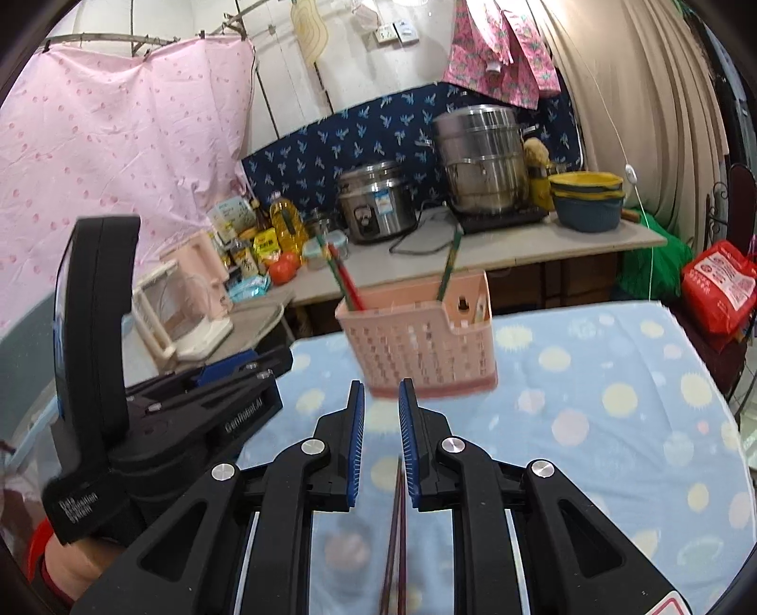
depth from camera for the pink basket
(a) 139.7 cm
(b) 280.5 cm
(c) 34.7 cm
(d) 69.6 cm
(c) 34.7 cm
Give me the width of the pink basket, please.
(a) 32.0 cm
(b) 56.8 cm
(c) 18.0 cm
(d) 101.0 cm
(c) 18.0 cm
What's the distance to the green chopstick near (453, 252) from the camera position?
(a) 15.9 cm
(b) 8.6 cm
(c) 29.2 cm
(c) 29.2 cm
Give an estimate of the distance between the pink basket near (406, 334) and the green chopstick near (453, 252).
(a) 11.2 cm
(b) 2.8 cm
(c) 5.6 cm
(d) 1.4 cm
(a) 11.2 cm
